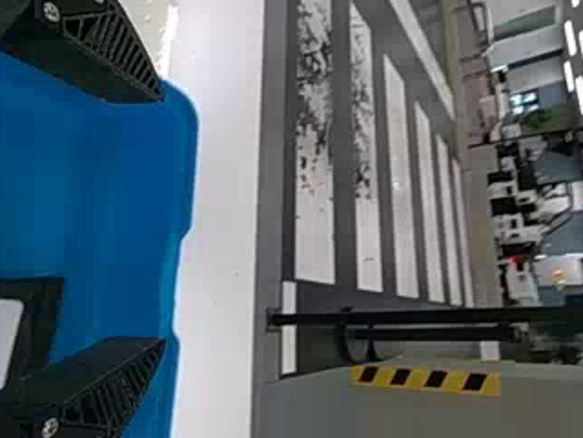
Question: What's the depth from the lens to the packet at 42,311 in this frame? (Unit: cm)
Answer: 28.7 centimeters

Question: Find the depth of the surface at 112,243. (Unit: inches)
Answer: 13.2 inches

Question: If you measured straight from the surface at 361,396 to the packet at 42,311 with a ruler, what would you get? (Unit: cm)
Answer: 217.3 centimeters

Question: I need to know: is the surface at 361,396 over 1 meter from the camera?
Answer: yes

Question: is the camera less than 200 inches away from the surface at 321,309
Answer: yes

